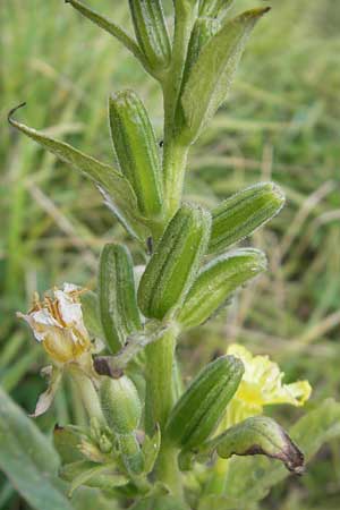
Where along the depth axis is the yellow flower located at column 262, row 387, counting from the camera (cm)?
25.7 cm
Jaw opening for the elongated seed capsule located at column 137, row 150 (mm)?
9 mm
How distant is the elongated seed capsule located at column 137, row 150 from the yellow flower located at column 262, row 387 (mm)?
63 mm
